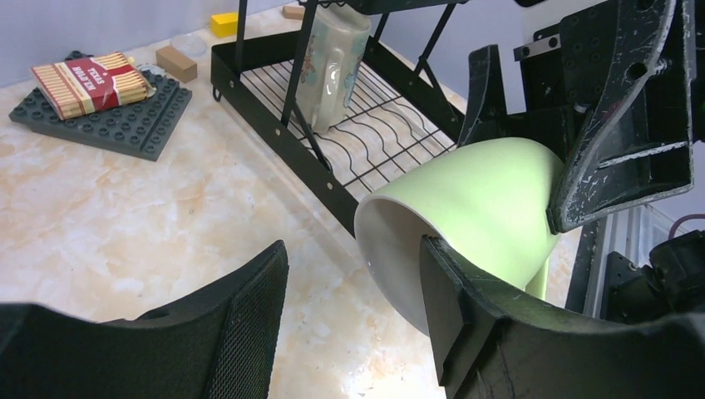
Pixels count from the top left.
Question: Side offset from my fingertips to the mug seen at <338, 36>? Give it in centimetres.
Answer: left 2.4 centimeters

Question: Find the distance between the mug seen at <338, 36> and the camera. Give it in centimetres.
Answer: 41.2 centimeters

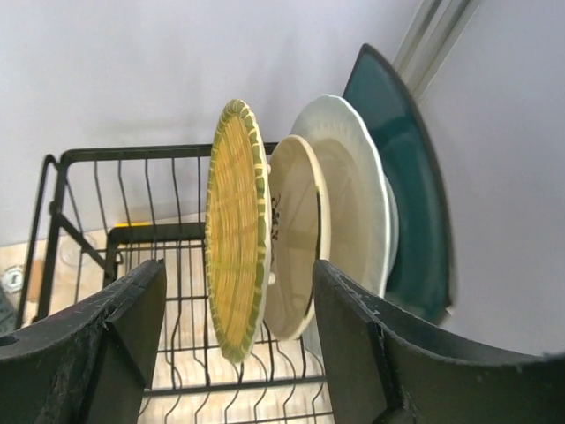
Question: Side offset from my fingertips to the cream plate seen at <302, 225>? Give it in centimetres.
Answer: right 4.0 centimeters

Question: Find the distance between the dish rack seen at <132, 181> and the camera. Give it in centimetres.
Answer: 49.1 centimeters

